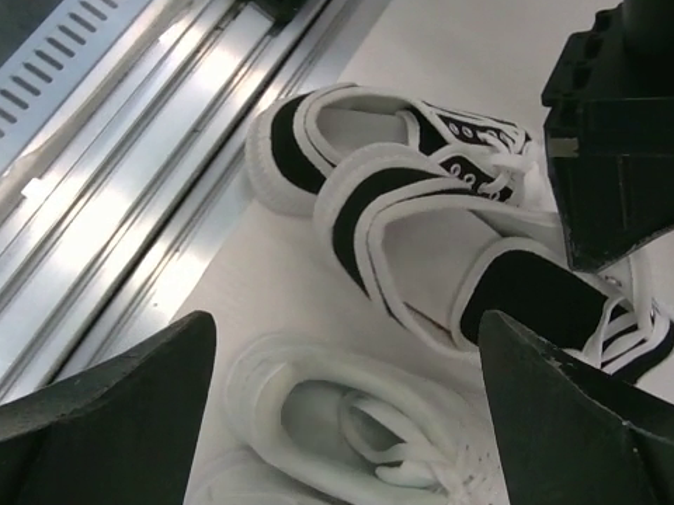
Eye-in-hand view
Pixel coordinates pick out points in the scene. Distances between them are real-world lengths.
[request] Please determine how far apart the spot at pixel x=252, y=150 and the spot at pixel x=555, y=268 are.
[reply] Around 19.5 cm.
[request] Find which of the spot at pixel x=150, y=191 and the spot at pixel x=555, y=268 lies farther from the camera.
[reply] The spot at pixel x=150, y=191.
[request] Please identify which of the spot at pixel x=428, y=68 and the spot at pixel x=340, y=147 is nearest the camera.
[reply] The spot at pixel x=340, y=147.
